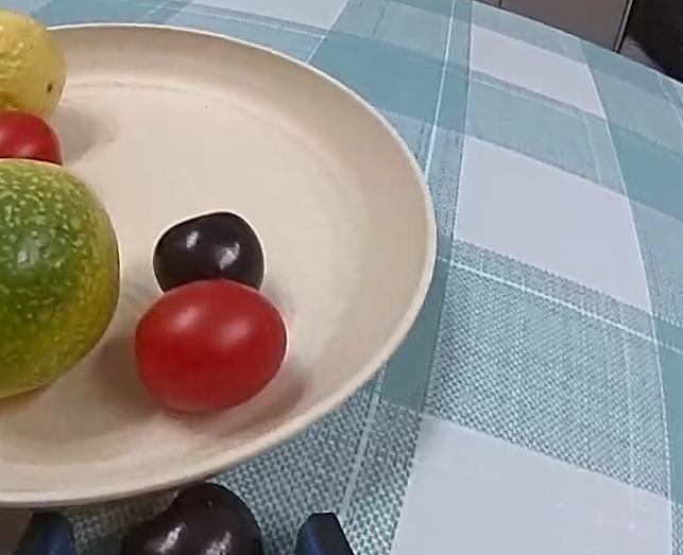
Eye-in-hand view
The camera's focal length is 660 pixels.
> Is the dark plum @ (207, 252) at a shallower depth than point (43, 441)? (Y/N)
N
> Is point (347, 553) at a shallower depth than point (146, 450)? (Y/N)
Y
> Is the cloth @ (543, 508) at a shallower depth than the red tomato @ (207, 346)? (Y/N)
N
> Is the mottled green fruit @ (7, 277) at a shallower depth than point (119, 353)? (Y/N)
Y
